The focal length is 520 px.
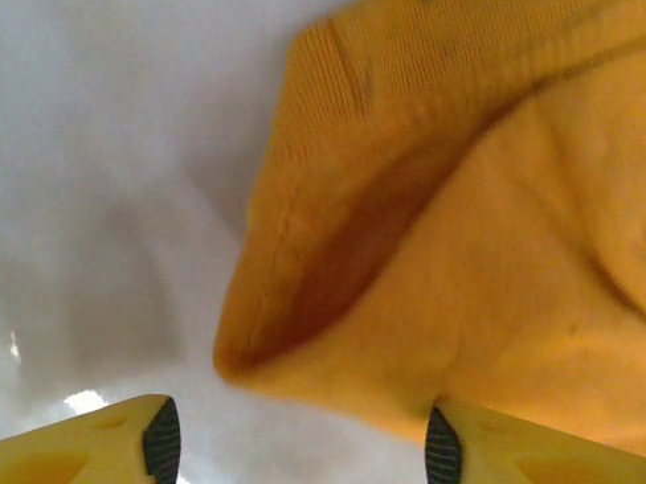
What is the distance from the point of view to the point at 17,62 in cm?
7.9

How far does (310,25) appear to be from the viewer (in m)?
0.09

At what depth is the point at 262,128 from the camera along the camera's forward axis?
0.312ft

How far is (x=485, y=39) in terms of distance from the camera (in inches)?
3.83

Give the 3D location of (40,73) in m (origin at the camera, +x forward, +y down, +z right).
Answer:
(0.080, -0.027, -0.045)

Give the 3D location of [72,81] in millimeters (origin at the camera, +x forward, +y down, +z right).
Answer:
(82, -26, -41)

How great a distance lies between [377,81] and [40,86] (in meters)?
0.06

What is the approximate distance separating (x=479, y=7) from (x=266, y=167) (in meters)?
0.05

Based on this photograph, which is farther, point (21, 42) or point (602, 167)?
point (602, 167)

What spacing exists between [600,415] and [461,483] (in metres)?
0.07

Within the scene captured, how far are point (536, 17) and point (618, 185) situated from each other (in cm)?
4.0

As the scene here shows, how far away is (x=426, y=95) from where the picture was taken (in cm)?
9.7

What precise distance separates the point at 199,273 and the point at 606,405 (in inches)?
3.96

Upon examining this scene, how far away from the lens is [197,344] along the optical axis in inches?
4.12

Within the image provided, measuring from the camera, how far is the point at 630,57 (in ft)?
0.35

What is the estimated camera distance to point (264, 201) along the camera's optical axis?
0.10m

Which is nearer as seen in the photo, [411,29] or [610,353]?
[411,29]

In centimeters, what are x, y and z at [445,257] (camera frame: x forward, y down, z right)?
(10.6, 0.3, 2.5)

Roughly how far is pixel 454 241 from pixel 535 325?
0.03 m

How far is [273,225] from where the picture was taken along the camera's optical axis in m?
0.10

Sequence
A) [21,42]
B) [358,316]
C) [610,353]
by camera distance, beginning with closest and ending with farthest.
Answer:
[21,42], [358,316], [610,353]

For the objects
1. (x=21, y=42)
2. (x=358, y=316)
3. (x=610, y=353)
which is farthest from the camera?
(x=610, y=353)
